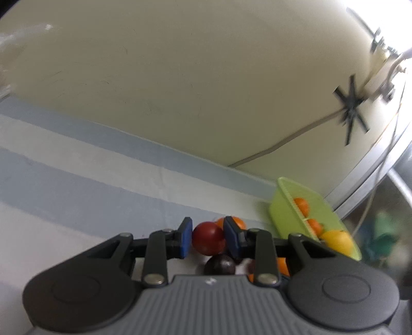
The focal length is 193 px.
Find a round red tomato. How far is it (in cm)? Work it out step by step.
Pixel: (208, 238)
Endpoints: (208, 221), (208, 256)
Span in pixels = 256 − 221 = 35 px
Real span ≈ 2.8 cm
Distance = focal length × real span ÷ span in pixels = 193 × 2.8 ÷ 35 = 15.4 cm
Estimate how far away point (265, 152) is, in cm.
37.5
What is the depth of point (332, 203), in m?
0.581
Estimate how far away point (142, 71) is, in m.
0.219
